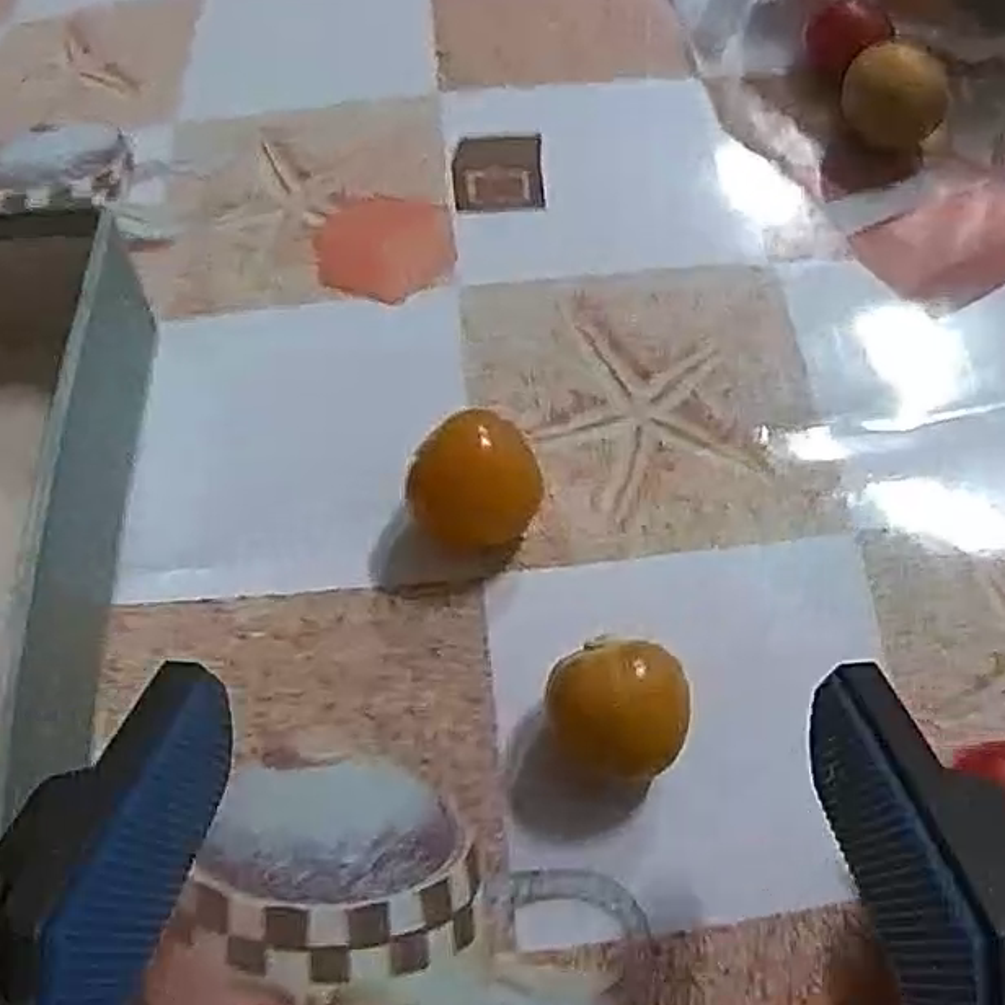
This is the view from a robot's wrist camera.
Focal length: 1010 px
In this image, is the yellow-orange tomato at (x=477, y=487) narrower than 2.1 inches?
Yes.
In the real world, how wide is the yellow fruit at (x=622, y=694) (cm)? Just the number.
2.1
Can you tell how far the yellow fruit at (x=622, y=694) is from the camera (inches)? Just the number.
5.4
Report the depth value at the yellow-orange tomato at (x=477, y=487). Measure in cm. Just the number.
15.8
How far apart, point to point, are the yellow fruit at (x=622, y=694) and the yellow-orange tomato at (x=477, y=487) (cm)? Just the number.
4.1
